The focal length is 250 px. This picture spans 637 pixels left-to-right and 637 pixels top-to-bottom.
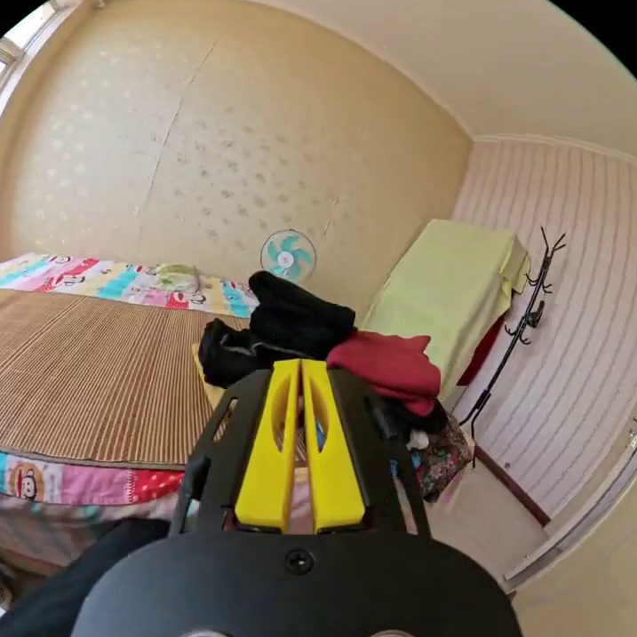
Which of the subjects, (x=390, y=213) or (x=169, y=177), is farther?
(x=390, y=213)

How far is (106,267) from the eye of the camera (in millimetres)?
1084

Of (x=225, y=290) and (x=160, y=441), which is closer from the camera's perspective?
(x=160, y=441)

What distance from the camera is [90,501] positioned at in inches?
6.73

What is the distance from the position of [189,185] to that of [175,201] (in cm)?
12.5

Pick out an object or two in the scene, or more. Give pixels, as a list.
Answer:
- coat stand (522, 325)
- woven bamboo mat (49, 369)

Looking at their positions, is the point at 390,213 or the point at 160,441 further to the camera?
the point at 390,213

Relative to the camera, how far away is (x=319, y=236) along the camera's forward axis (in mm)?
1648

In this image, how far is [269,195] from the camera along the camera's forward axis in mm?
1465

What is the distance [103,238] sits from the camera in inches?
46.21

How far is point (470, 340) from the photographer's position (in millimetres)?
1179

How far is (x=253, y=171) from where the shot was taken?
139.2cm

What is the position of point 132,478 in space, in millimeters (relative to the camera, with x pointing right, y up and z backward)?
(-254, -206, -233)

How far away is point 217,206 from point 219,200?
4.1 cm

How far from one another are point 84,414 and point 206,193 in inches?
55.47

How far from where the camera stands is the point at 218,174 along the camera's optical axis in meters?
1.328

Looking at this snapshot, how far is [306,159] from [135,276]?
122.1 cm

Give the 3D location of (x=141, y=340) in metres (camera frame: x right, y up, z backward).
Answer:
(-0.485, -0.042, -0.585)
